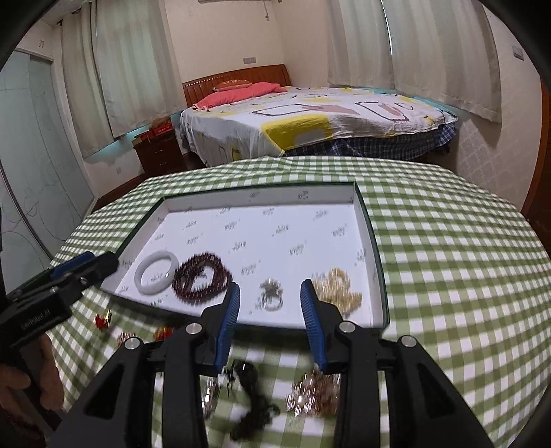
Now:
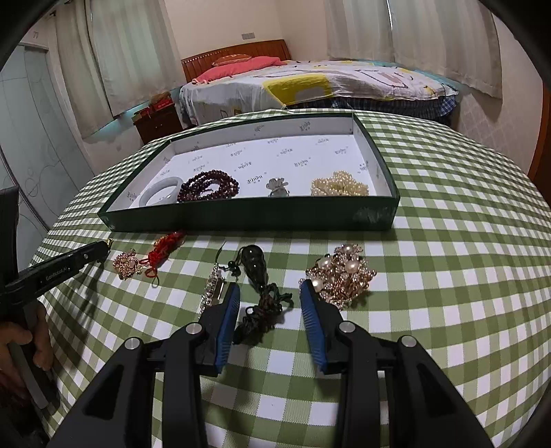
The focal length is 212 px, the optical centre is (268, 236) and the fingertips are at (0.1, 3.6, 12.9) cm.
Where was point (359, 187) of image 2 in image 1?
[352, 298]
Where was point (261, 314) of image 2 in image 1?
[252, 414]
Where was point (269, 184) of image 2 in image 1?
[262, 285]
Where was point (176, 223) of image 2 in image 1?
[173, 317]
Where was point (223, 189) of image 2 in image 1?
[216, 281]
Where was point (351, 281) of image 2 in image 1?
[330, 403]
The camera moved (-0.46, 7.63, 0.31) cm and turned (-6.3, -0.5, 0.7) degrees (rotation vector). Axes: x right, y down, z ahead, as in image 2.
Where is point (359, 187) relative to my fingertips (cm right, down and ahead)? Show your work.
In image 1: (352, 298)
Lens distortion: too large to triangulate
Depth ≈ 17.0 cm
Right of the camera ≈ 8.0 cm
Down from the camera ≈ -4.3 cm
Offset = (right, down, depth) - fingertips = (8.0, -4.3, 17.0) - (0.1, 3.6, 12.9) = (7.9, -7.9, 4.1) cm
Would closing now pinch that exact spot? no
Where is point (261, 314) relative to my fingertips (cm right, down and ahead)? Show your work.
In image 1: (252, 414)
Lens distortion: too large to triangulate
Depth ≈ 11.9 cm
Right of the camera ≈ -0.4 cm
Down from the camera ≈ 4.6 cm
Offset = (right, down, depth) - fingertips = (-0.4, 4.6, 11.9) - (0.1, 3.6, 12.9) = (-0.5, 1.0, -1.0) cm
Would closing now pinch that exact spot? yes
